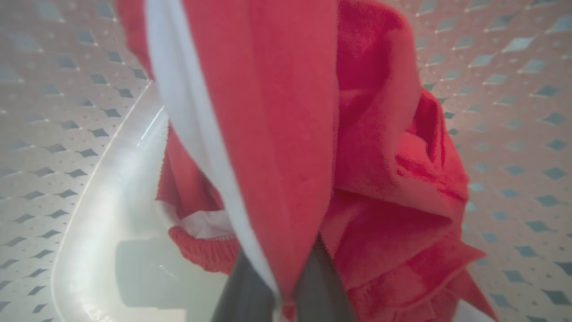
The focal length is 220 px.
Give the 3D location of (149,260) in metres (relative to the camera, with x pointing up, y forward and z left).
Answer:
(-0.070, 0.143, 0.090)

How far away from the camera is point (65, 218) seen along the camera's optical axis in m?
0.106

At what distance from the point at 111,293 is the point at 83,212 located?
6.5cm

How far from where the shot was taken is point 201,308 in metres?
0.149

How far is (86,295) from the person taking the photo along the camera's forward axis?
0.439 feet

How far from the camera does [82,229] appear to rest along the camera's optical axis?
0.120 metres

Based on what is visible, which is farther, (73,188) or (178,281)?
(178,281)

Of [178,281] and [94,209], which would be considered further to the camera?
[178,281]

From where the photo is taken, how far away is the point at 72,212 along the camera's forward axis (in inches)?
4.29

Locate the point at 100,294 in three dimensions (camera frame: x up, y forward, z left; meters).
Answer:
(-0.093, 0.137, 0.121)

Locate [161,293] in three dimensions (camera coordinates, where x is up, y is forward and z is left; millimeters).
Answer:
(-94, 145, 84)

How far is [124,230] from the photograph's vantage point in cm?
13.8

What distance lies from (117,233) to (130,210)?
0.057 feet

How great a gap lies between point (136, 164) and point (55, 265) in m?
0.067

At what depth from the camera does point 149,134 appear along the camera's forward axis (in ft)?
0.434

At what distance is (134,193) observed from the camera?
0.136 m

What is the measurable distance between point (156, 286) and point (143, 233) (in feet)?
0.127

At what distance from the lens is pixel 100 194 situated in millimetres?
121

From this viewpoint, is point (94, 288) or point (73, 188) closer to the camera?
point (73, 188)

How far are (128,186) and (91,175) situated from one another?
0.96 inches
